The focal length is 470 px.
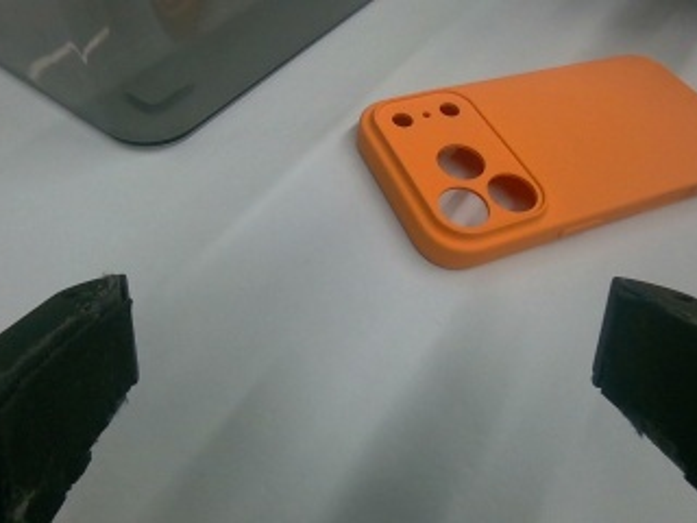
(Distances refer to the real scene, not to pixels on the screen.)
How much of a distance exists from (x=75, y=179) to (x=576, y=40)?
250 mm

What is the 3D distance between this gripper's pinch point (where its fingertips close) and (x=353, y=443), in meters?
0.04

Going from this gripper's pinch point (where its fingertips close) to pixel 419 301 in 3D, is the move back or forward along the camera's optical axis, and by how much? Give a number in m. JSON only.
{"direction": "forward", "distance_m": 0.041}

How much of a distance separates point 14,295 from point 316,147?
0.12m

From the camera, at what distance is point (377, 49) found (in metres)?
0.23

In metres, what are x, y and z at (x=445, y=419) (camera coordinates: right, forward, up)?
(0.027, 0.135, -0.045)

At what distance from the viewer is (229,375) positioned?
134 mm

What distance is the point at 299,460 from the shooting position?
0.408ft

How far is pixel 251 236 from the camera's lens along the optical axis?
161 mm

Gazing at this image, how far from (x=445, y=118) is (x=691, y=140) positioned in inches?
4.01

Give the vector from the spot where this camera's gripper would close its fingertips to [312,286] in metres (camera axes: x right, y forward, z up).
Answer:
(-0.015, 0.039, -0.001)

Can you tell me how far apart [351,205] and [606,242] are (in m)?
0.10

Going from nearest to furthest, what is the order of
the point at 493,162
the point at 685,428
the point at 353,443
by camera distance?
the point at 685,428 → the point at 353,443 → the point at 493,162

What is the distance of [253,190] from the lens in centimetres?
17.1

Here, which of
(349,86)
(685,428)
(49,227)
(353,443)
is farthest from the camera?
(349,86)

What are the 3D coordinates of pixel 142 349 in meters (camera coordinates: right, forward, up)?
(-0.060, 0.135, -0.026)

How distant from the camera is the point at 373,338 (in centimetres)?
14.6

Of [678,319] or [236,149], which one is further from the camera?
[236,149]

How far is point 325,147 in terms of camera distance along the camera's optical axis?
188 millimetres

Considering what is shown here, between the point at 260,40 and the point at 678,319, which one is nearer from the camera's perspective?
the point at 678,319

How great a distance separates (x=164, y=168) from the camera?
6.78 inches

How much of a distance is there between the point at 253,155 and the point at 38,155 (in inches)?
3.13

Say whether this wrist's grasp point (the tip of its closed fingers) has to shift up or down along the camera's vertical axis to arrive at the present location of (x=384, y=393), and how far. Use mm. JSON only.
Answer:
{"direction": "down", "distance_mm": 31}

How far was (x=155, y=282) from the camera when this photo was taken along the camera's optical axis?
14.7 centimetres

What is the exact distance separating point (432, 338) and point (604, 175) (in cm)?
9.4

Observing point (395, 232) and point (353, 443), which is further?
point (395, 232)

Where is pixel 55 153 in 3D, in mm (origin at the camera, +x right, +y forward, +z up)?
(-109, 169, 40)
